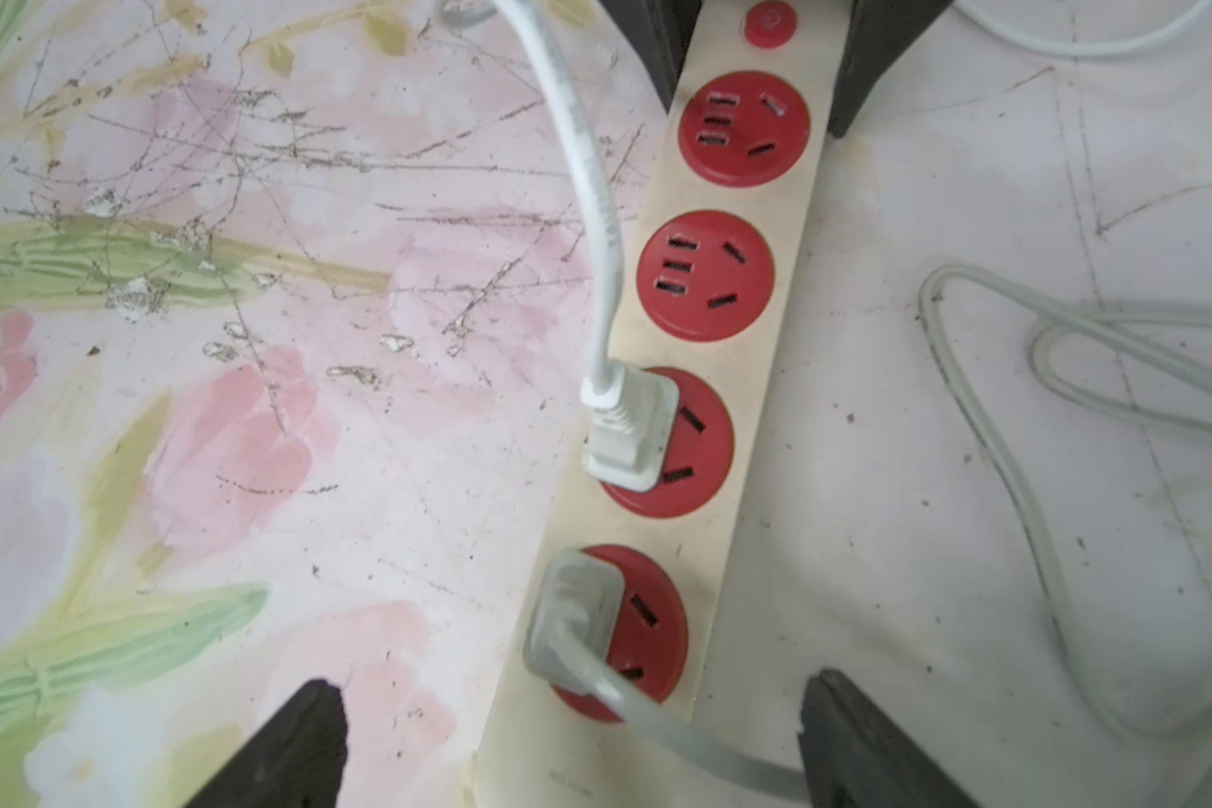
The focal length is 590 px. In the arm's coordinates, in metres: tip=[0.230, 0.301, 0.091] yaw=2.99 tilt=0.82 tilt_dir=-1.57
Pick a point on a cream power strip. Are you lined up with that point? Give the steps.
Cream power strip: pixel (599, 803)
Going straight down, the gripper lands at: (584, 692)
Error right in the image: about -0.001 m
Error up in the image: about -0.024 m
Image right, in the arm's axes = (cos(yaw), sin(yaw)) = (cos(2.99), sin(2.99)) = (-0.989, 0.151)
Image up, in the arm's axes = (-sin(yaw), cos(yaw)) = (-0.151, -0.989)
Move = error right * image right + error up * image up = -0.001 * (-0.989, 0.151) + (-0.024) * (-0.151, -0.989) = (0.005, 0.024) m
Goal = tip + move = (0.230, 0.301) + (0.005, 0.024) = (0.235, 0.325) m
Distance to move = sqrt(0.005^2 + 0.024^2) = 0.025 m
Lined up (within 0.02 m)? 0.025 >= 0.02, so no
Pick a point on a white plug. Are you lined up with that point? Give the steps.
White plug: pixel (630, 433)
Going straight down, the gripper lands at: (584, 692)
Error right in the image: about 0.010 m
Error up in the image: about 0.048 m
Image right, in the arm's axes = (cos(yaw), sin(yaw)) = (cos(2.99), sin(2.99)) = (-0.989, 0.151)
Image up, in the arm's axes = (-sin(yaw), cos(yaw)) = (-0.151, -0.989)
Move = error right * image right + error up * image up = 0.010 * (-0.989, 0.151) + 0.048 * (-0.151, -0.989) = (-0.017, -0.046) m
Goal = tip + move = (0.230, 0.301) + (-0.017, -0.046) = (0.213, 0.255) m
Distance to move = sqrt((-0.017)^2 + (-0.046)^2) = 0.049 m
Lined up (within 0.02 m)? 0.049 >= 0.02, so no
